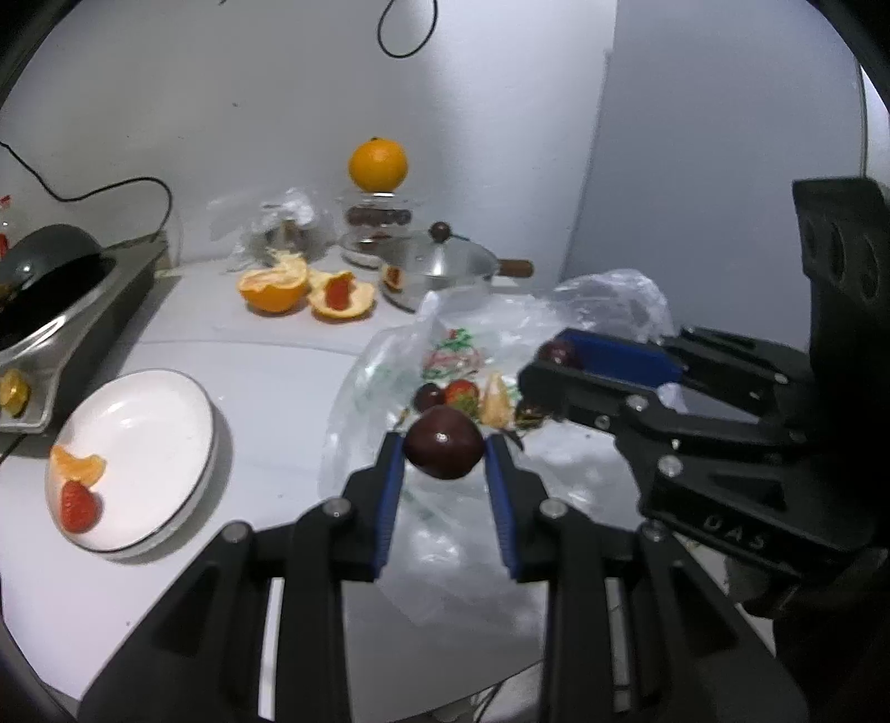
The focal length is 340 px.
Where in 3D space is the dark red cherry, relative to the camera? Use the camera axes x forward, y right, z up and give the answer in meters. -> [0.111, 0.001, -0.030]
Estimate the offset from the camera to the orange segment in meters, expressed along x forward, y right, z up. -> [0.284, 0.045, -0.039]
